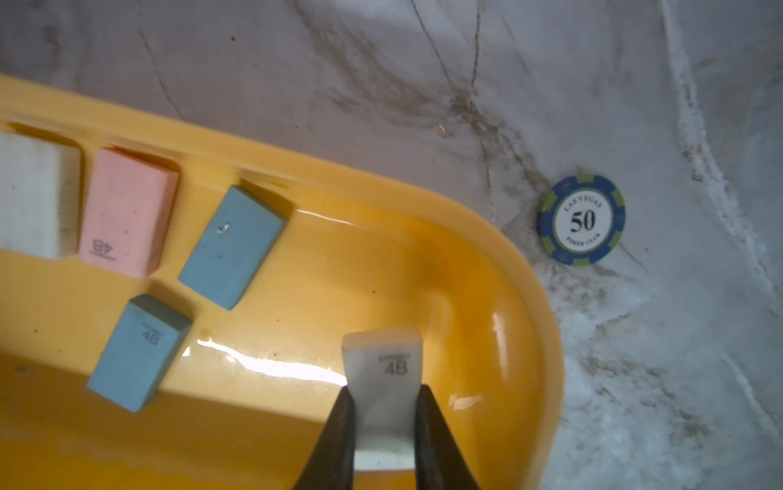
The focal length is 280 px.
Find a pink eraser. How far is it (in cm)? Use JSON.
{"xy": [127, 212], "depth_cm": 10.7}
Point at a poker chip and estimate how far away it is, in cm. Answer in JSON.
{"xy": [581, 219], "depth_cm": 12.6}
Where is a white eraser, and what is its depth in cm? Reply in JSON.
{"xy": [381, 364], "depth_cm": 8.6}
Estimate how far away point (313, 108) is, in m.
0.118
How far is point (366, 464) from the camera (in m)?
0.089
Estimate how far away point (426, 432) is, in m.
0.073
